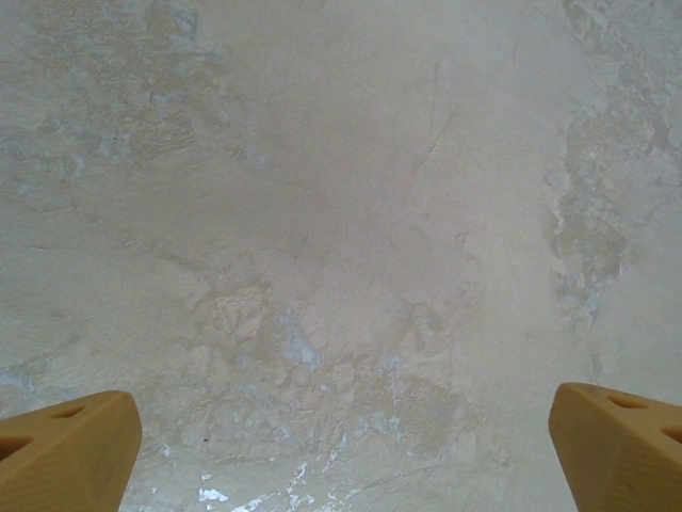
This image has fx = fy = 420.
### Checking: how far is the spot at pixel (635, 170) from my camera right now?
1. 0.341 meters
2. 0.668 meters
1

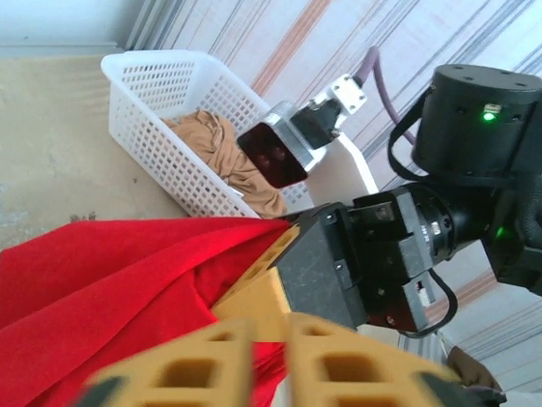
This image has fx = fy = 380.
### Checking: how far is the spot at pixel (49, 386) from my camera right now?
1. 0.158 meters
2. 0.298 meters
1

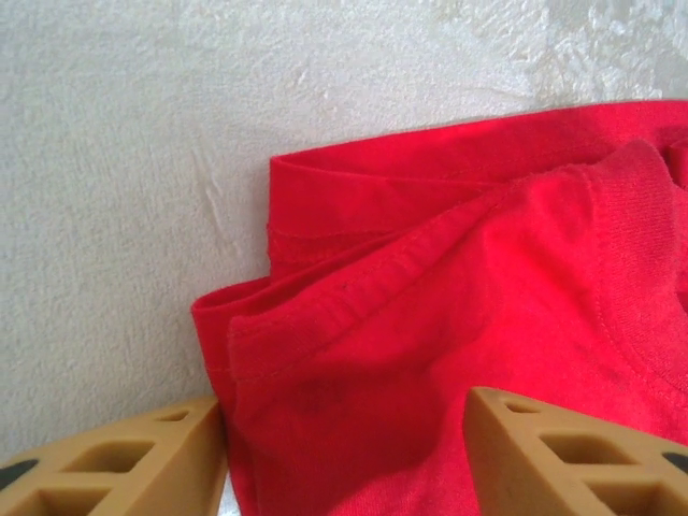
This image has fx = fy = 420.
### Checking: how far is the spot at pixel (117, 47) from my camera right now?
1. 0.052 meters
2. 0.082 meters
2

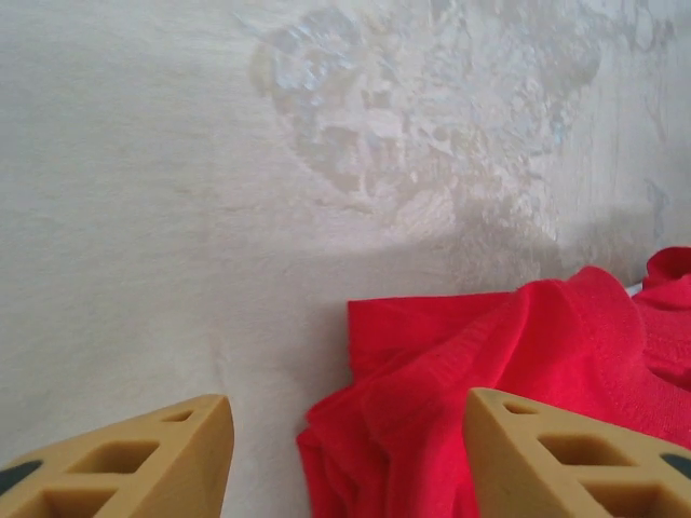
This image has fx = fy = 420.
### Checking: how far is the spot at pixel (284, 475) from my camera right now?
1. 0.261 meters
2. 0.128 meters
2

